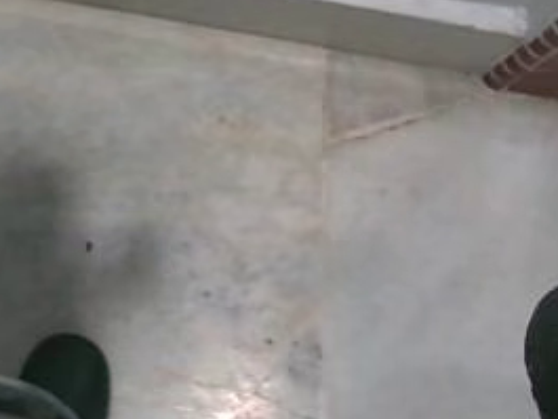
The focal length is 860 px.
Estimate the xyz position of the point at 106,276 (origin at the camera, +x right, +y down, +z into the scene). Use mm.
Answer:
(-131, 51, 635)

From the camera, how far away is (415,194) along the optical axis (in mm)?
675

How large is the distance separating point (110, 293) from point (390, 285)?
21.3 cm

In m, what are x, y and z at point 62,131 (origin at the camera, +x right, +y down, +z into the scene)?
(-0.167, -0.059, 0.646)

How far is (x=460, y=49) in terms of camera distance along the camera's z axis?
65.0 centimetres

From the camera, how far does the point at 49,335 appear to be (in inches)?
24.56

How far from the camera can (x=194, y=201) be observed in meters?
0.652

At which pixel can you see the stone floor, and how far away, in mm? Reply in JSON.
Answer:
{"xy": [401, 398], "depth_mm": 650}

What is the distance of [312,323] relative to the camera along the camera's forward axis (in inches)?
25.61

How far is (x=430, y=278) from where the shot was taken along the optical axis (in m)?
0.667

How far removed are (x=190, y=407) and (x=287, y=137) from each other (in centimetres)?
21.8

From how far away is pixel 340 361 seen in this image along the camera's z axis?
64.8 cm

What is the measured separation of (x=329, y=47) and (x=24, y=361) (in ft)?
1.098

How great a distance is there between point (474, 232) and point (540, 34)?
0.156 metres

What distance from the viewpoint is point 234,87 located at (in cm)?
66.8
